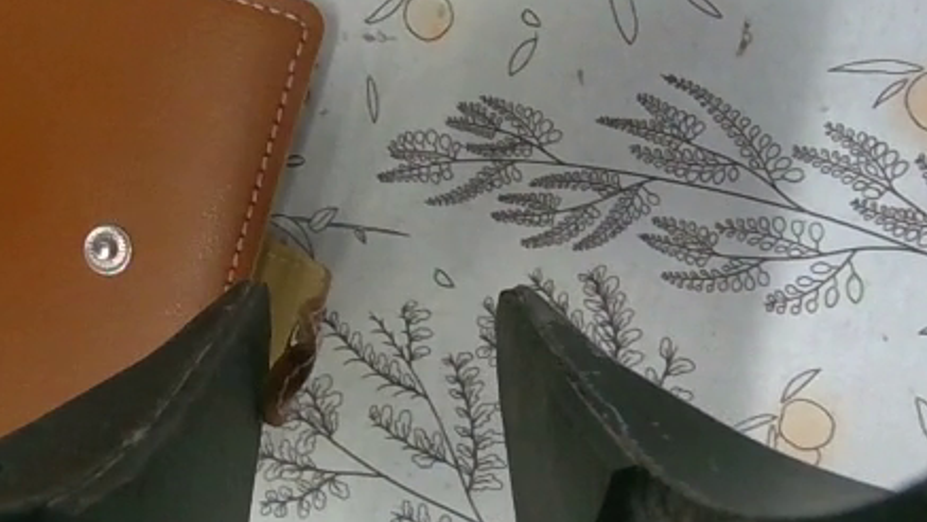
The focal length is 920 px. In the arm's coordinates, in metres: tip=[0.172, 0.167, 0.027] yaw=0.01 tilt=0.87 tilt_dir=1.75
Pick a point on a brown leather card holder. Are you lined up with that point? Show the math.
Brown leather card holder: at (105, 66)
Spot straight below the gripper: (407, 289)
Error right in the picture ≈ -0.051 m
Error up in the picture ≈ 0.041 m
Picture right, in the arm's axes = (cos(yaw), sin(yaw)) = (cos(0.01), sin(0.01)) = (1.000, 0.010)
Picture up, in the arm's axes = (-sin(yaw), cos(yaw)) = (-0.010, 1.000)
Move = error right × picture right + error up × picture up = -0.051 × (1.000, 0.010) + 0.041 × (-0.010, 1.000) = (-0.051, 0.040) m
Target = tip + move = (0.172, 0.167) + (-0.051, 0.040) = (0.121, 0.207) m
Length of the move = √((-0.051)² + 0.040²) = 0.065 m
Lined up (within 0.02 m)? 0.065 ≥ 0.02, so no
